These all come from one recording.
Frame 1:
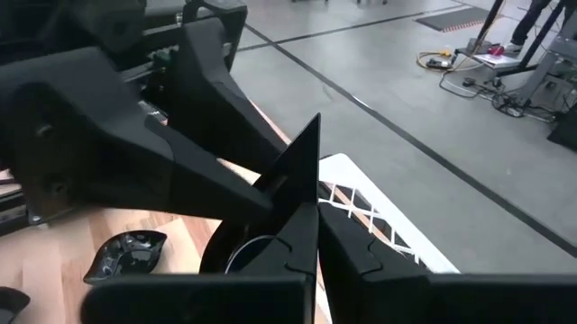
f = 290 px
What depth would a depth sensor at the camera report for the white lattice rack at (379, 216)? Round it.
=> Roughly 0.3 m from the viewpoint.
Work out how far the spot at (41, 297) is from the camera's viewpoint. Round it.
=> Maybe 0.4 m.
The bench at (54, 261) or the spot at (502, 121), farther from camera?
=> The spot at (502, 121) is the farther one.
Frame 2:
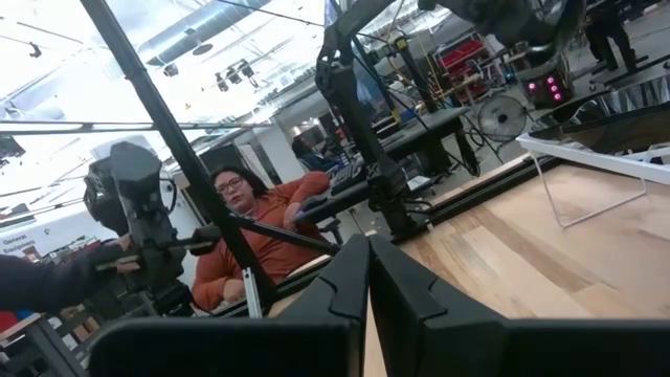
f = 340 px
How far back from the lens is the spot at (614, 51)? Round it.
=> Estimated at 3.5 m.
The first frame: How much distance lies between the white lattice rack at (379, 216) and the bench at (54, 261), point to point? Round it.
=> Close to 0.4 m.
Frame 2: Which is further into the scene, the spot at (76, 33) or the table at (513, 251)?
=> The spot at (76, 33) is the more distant one.
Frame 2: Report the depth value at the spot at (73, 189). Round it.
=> 3.6 m from the camera.
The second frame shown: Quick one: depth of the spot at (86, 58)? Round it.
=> That's 3.3 m.
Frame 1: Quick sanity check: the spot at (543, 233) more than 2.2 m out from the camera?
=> no
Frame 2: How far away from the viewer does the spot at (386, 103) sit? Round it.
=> The camera is 1.4 m from the spot at (386, 103).
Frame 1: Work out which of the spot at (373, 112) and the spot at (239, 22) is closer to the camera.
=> the spot at (239, 22)
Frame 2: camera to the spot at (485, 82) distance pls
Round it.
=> I'd estimate 4.2 m.
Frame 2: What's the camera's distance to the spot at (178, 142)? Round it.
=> 0.7 m from the camera.
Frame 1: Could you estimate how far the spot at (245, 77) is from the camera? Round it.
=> Approximately 2.3 m.
